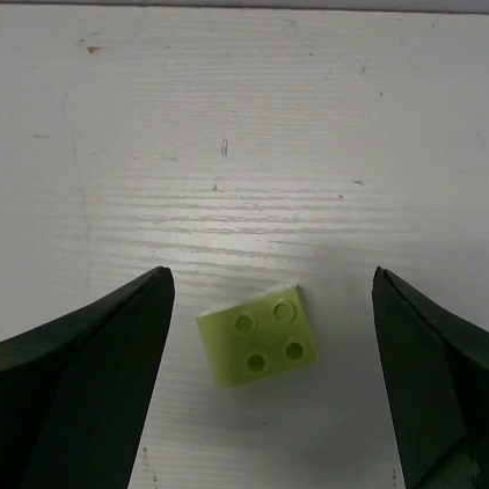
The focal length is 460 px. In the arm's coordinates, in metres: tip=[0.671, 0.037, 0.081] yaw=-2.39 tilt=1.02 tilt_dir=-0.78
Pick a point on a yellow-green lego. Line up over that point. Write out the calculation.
Yellow-green lego: pixel (258, 338)
Going straight down, the gripper lands at: (283, 282)
Offset right in the picture ≈ -0.008 m
Offset up in the picture ≈ -0.024 m
Picture right, in the arm's axes = (cos(yaw), sin(yaw)) = (cos(-2.39), sin(-2.39)) = (-0.731, -0.683)
Picture up, in the arm's axes = (-sin(yaw), cos(yaw)) = (0.683, -0.731)
Move = offset right × picture right + offset up × picture up = -0.008 × (-0.731, -0.683) + (-0.024) × (0.683, -0.731) = (-0.011, 0.023) m
New position = tip + move = (0.671, 0.037) + (-0.011, 0.023) = (0.660, 0.060) m
Length of the move = √((-0.011)² + 0.023²) = 0.025 m
Lined up before the move (within 0.02 m)? 0.025 ≥ 0.02, so no
